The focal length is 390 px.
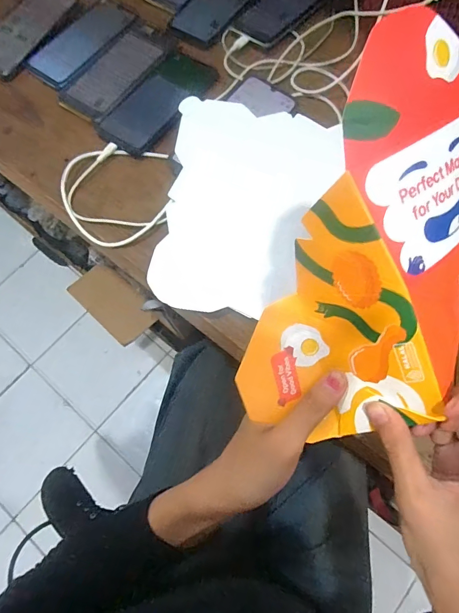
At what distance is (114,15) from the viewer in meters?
0.562

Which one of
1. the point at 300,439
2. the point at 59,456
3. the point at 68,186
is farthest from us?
the point at 59,456

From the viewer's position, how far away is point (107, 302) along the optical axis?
89.5cm

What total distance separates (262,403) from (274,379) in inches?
0.66

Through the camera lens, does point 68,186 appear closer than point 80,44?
Yes

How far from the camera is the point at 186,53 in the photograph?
1.732 feet

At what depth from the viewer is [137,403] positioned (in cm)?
115.4

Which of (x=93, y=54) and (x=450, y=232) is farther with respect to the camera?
(x=93, y=54)

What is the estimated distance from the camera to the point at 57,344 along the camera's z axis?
1.237 metres

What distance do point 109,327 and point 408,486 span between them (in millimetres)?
754

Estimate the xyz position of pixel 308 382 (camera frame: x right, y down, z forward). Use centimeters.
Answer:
(5.1, 4.9, 24.7)

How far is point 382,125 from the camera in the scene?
0.573ft

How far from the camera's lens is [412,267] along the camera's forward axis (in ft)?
0.632

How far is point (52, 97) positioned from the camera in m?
0.537

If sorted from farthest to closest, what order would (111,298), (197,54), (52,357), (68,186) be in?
1. (52,357)
2. (111,298)
3. (197,54)
4. (68,186)

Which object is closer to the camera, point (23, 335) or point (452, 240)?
point (452, 240)

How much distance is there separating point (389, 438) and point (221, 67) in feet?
1.645

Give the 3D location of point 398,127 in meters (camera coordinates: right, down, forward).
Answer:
(0.078, -0.082, 0.178)

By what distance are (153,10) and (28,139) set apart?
10.19 inches

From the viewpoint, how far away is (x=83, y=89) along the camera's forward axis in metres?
0.528

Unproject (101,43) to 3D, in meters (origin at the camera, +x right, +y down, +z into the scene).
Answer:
(-0.171, -0.355, 0.546)

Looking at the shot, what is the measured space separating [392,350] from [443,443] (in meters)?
0.078

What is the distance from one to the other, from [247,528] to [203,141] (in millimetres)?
492
